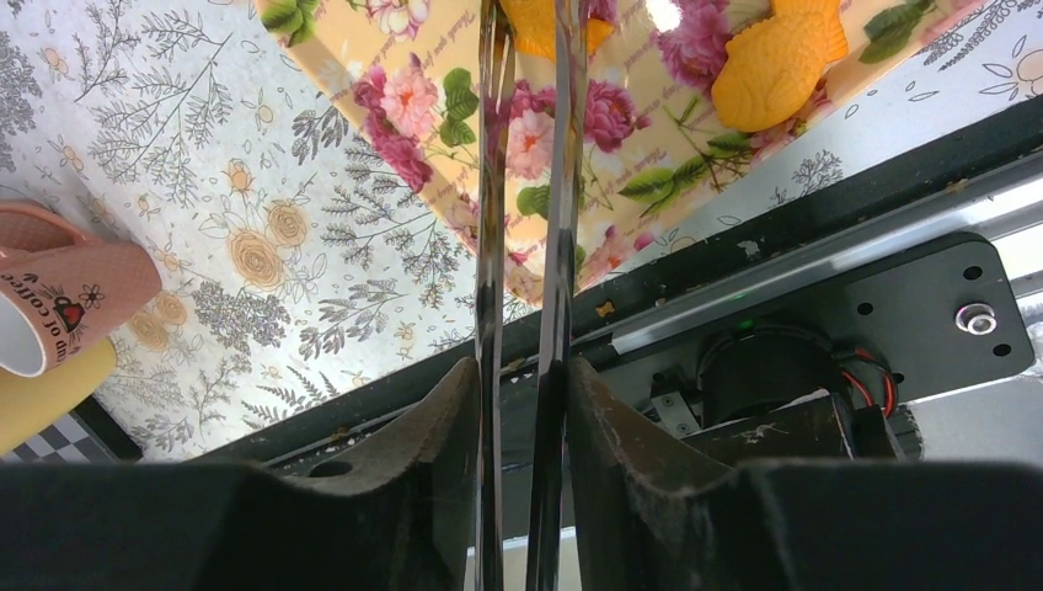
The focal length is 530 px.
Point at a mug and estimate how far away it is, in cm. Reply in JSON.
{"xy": [78, 288], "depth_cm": 32.0}
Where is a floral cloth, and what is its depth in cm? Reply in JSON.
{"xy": [178, 142], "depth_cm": 31.8}
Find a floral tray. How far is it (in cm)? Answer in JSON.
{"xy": [385, 52], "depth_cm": 25.1}
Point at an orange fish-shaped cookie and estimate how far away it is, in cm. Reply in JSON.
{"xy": [784, 49], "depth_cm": 19.1}
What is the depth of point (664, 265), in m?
0.279
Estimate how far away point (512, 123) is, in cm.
24.9
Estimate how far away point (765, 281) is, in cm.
25.2
